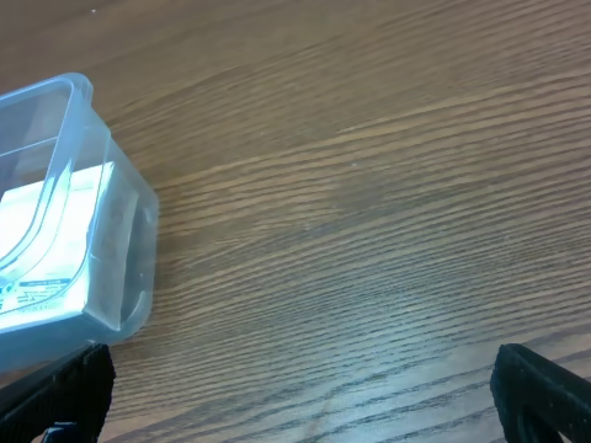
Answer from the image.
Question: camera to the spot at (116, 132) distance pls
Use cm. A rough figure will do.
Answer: 35

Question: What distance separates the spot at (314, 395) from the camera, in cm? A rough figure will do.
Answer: 19

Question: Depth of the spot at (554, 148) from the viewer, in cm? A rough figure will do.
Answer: 23

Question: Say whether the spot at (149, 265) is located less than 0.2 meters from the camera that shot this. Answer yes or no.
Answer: no

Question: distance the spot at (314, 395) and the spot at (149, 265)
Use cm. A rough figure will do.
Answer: 13

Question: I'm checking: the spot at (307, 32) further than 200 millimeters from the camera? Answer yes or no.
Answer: yes

